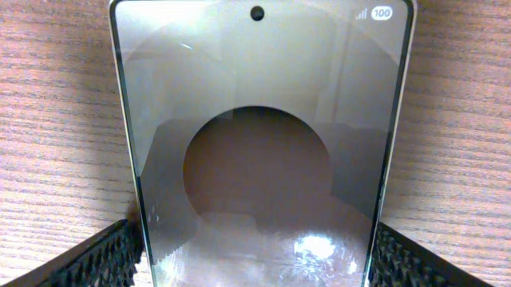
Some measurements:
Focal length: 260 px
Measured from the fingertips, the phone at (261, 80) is 57 millimetres away.
